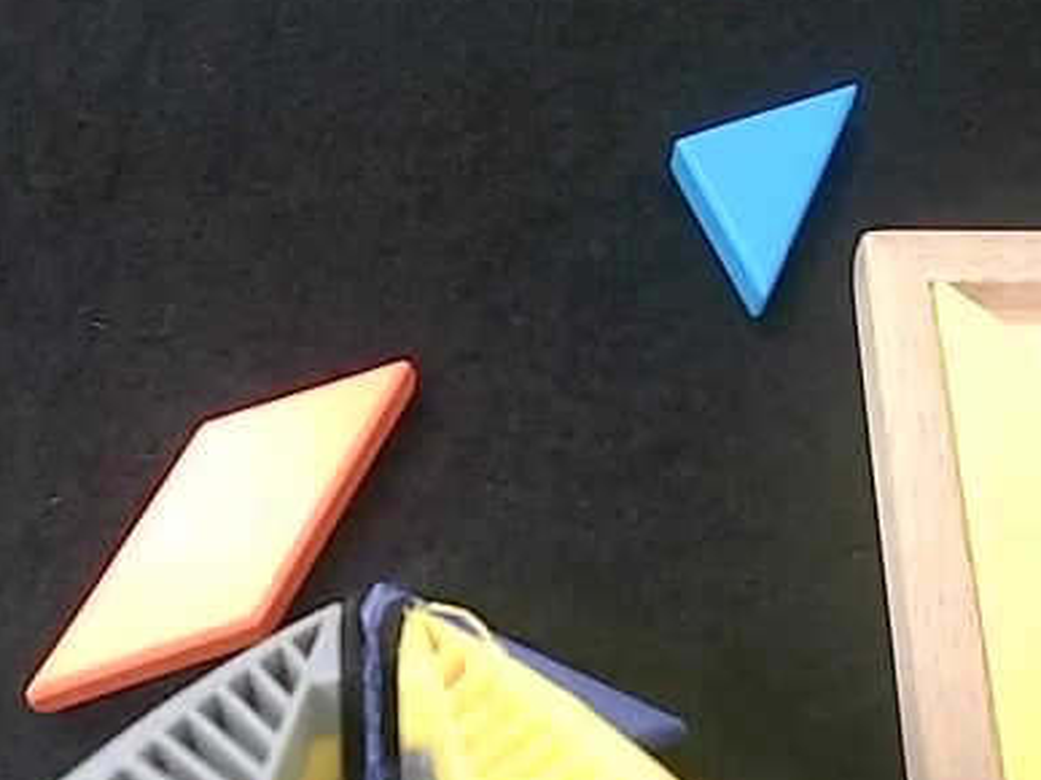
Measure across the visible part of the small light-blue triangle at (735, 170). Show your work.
True span ~ 2.5 cm
Opposite edges: (673, 143), (811, 204)
Span in the image = sqrt((811 - 673)**2 + (204 - 143)**2) = 151 px
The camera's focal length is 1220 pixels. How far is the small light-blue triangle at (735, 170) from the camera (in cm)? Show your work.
Distance from the camera = focal length * true span / span in the image = 1220 * 2.5 / 151 = 20.2 cm
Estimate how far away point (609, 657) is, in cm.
17.7
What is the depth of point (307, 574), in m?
0.19
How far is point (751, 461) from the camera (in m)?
0.19
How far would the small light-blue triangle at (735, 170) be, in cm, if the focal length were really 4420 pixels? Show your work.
Distance from the camera = focal length * true span / span in the image = 4420 * 2.5 / 151 = 73.2 cm
